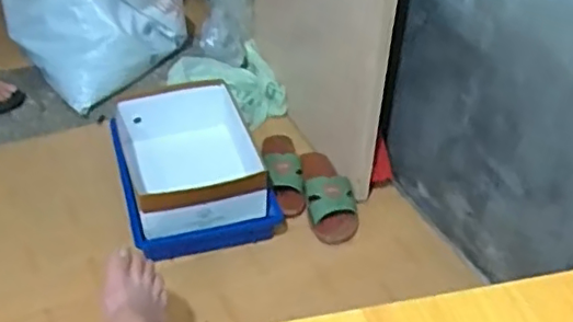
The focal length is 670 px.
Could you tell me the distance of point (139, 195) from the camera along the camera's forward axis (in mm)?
1079

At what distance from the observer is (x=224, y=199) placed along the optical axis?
112.6cm

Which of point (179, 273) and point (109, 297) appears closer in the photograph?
point (109, 297)

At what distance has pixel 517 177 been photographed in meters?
0.986

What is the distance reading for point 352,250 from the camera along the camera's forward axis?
115.0cm

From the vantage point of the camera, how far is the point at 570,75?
2.732ft

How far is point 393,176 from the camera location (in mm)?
1260

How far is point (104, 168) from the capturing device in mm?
1244

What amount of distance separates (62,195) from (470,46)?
72.1 cm

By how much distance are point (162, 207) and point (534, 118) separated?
0.582 metres

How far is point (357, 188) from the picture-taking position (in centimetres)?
120.6

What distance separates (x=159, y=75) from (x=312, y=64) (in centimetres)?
37.8

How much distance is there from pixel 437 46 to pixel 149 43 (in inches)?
26.98

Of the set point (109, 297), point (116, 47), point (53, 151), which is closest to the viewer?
point (109, 297)

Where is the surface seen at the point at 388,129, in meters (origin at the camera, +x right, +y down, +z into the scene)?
(0.189, -0.058, 1.245)

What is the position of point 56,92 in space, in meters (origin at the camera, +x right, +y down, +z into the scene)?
(-0.485, -0.144, 1.427)

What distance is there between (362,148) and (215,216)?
279mm

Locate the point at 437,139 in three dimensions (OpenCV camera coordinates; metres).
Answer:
(0.256, -0.036, 1.132)

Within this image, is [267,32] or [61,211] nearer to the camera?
[61,211]

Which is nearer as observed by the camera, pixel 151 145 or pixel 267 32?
pixel 151 145

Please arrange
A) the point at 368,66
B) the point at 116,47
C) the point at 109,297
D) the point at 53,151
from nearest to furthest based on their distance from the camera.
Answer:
the point at 109,297, the point at 368,66, the point at 53,151, the point at 116,47

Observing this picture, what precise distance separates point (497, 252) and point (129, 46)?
34.06 inches

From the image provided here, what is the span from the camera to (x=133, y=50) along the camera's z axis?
1452 millimetres
